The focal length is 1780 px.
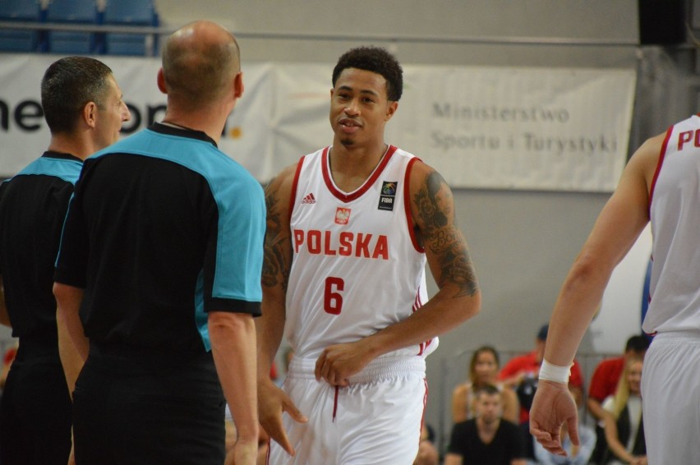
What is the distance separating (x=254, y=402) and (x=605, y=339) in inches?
610

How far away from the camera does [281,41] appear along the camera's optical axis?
23.5 m

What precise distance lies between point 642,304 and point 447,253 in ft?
40.5

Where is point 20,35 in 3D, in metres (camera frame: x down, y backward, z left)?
(-2.51, -22.73, 4.20)

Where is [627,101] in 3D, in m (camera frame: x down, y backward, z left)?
(-1.57, -21.36, -3.32)

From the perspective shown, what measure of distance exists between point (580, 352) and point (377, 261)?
46.0 ft

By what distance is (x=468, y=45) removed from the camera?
2344 centimetres

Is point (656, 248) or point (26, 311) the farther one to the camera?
point (26, 311)

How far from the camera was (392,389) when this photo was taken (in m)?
8.09

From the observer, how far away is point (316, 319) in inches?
325

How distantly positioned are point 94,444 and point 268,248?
3.05 m

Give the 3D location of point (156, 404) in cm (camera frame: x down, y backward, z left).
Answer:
(52, -542, 59)

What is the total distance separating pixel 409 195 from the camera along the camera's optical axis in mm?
8219

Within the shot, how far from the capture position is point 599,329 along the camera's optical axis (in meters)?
20.7

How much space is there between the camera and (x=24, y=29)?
838 inches

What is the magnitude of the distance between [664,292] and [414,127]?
15.5 meters

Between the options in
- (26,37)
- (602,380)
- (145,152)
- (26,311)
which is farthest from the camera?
(26,37)

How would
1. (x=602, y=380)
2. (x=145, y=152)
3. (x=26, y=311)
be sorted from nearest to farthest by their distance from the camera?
(x=145, y=152) → (x=26, y=311) → (x=602, y=380)

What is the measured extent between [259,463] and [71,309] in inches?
379

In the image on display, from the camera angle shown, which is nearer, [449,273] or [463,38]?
[449,273]

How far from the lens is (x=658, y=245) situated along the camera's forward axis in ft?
19.7

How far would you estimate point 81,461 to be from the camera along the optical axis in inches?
224
